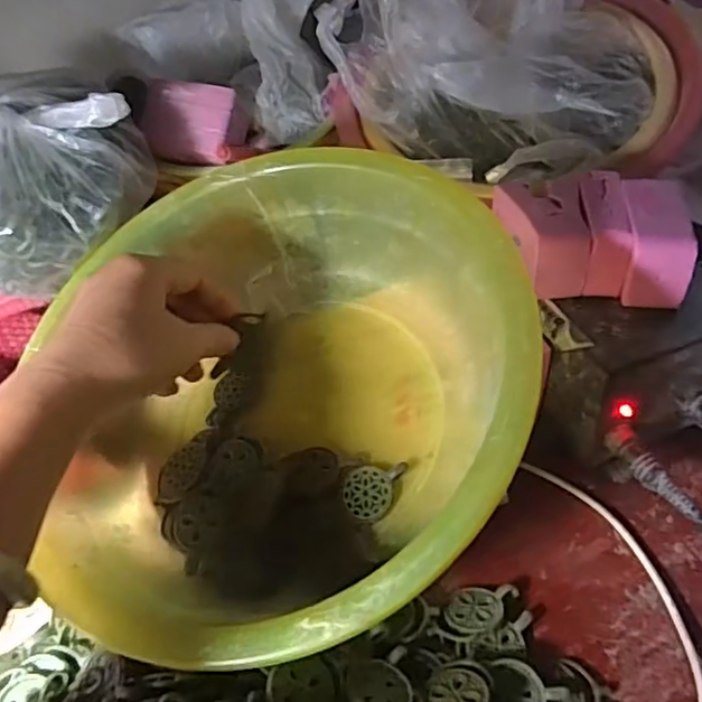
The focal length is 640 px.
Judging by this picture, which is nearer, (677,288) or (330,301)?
(677,288)

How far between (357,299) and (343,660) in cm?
20.7

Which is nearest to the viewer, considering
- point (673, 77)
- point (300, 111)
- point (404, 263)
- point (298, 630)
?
point (298, 630)

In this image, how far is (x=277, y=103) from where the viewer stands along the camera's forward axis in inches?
19.50

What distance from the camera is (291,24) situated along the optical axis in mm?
488

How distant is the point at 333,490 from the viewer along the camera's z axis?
346 mm

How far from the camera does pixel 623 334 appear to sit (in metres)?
0.348

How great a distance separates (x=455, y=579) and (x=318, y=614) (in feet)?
0.433

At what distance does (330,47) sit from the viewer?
0.459 m

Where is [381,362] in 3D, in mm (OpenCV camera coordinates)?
(18, 6, 395)

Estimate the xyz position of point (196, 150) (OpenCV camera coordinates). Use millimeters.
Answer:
(-114, -148, 458)

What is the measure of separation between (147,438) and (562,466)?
25.1 cm

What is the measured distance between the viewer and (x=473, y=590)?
1.140ft

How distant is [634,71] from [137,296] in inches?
15.41

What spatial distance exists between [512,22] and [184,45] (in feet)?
0.853

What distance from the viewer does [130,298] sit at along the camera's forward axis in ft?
0.979

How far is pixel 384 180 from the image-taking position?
1.160ft

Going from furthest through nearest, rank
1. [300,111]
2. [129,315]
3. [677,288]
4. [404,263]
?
[300,111], [404,263], [677,288], [129,315]

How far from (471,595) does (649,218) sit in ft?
0.719

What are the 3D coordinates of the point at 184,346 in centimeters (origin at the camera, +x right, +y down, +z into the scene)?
(-8.4, -0.3, 32.4)

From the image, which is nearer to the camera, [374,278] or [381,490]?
[381,490]

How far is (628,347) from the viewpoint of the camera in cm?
33.8

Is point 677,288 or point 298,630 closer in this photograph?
point 298,630
